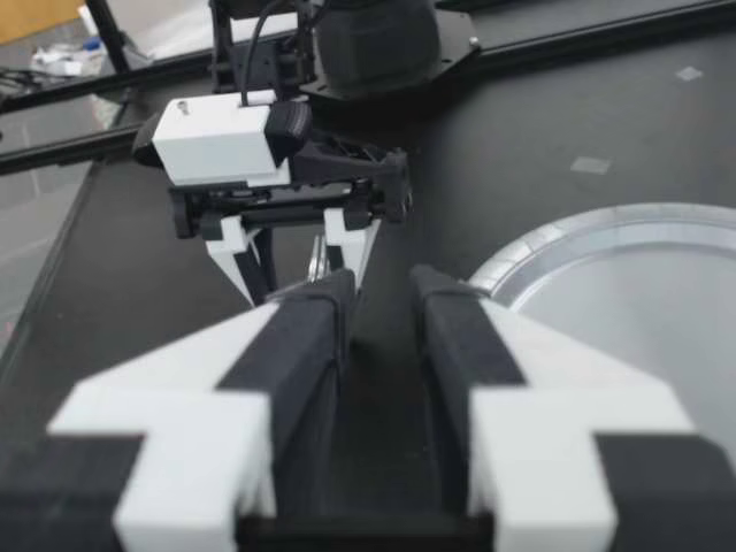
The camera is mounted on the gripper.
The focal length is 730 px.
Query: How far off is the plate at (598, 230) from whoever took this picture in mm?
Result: It's roughly 483 mm from the lens.
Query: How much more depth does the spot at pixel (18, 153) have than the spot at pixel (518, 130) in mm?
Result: The gap is 156 mm.
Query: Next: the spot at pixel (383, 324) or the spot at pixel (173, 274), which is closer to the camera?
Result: It looks like the spot at pixel (383, 324) is nearer.
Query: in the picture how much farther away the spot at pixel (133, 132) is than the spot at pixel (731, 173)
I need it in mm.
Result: By about 246 mm.
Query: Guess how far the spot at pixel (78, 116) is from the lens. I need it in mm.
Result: Roughly 860 mm from the viewpoint.
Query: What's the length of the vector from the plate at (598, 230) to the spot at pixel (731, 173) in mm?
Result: It comes to 121 mm.
